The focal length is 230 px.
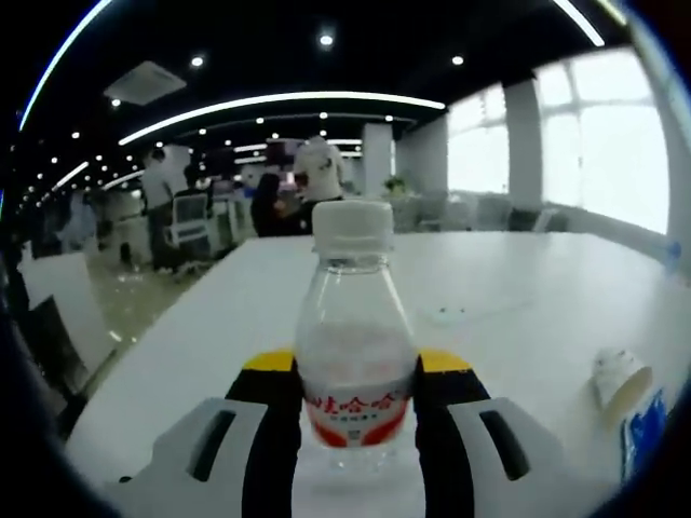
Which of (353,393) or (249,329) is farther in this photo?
(249,329)

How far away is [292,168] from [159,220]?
1.901 meters

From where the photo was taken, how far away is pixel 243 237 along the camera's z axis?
10.526 ft

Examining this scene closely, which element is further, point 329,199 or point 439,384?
point 329,199

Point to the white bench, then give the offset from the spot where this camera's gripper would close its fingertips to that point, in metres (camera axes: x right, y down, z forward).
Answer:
[518,313], offset (0.268, 0.047, 0.168)

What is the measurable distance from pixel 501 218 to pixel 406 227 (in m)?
1.229

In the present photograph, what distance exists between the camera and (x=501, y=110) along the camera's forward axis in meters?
2.297

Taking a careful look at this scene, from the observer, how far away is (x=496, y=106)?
93.50 inches

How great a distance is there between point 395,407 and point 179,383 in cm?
23.3

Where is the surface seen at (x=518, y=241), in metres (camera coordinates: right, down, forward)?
(0.687, -0.050, 0.782)

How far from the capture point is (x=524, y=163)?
2142mm

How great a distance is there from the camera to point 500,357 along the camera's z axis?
0.689 ft

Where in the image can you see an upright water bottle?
[354, 345]

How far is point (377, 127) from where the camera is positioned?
4934 millimetres

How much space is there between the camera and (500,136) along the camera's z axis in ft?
8.130

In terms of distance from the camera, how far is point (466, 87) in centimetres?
284.4

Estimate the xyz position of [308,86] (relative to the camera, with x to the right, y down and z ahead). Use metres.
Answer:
(-0.795, -2.843, 3.114)

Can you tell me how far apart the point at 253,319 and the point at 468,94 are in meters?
4.407

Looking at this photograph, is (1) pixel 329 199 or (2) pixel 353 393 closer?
(2) pixel 353 393
